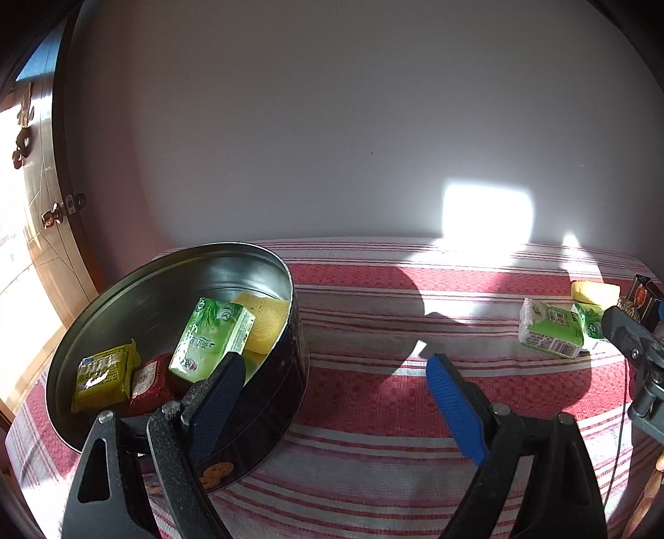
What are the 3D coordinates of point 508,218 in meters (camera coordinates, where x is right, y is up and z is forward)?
(0.300, 0.116, 0.354)

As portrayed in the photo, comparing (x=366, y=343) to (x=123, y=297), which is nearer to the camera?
(x=366, y=343)

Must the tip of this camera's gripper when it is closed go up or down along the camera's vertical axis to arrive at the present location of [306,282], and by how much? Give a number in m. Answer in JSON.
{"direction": "up", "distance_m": 0.039}

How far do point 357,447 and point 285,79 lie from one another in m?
0.468

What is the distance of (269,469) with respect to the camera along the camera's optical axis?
0.419ft

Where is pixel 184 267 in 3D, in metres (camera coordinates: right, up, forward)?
(-0.188, 0.024, 0.282)

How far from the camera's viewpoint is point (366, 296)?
279 millimetres

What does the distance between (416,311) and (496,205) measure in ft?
0.872

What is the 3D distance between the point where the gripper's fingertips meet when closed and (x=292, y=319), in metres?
0.038

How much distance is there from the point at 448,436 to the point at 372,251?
0.282 meters

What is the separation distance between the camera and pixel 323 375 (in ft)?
0.635

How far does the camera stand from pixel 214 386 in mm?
82

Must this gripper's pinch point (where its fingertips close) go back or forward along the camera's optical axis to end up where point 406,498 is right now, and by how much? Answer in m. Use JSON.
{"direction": "back", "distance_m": 0.026}

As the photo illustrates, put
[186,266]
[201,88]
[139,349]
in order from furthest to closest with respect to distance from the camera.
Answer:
[201,88]
[186,266]
[139,349]

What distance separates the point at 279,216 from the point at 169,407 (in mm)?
414

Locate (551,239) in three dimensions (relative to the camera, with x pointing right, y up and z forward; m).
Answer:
(0.413, 0.089, 0.347)

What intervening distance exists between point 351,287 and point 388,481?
213 millimetres

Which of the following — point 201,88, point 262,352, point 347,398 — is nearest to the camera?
point 347,398

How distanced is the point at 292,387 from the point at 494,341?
178 millimetres

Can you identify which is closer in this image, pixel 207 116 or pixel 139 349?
pixel 139 349

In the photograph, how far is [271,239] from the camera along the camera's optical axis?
47.4 cm

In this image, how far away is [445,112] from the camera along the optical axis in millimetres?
289

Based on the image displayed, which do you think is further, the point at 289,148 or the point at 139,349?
the point at 289,148

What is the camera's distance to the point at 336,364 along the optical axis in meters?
0.203

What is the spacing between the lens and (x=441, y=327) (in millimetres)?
223

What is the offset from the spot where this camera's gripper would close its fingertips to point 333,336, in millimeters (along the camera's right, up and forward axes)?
(-1, -11, 101)

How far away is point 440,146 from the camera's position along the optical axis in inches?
12.67
